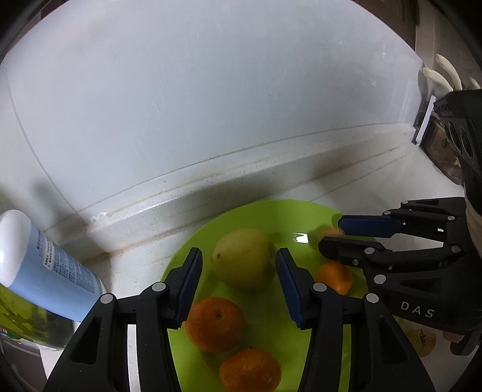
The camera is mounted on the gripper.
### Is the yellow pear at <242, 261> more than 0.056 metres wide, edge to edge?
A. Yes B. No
B

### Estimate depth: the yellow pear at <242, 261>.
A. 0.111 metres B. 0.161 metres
A

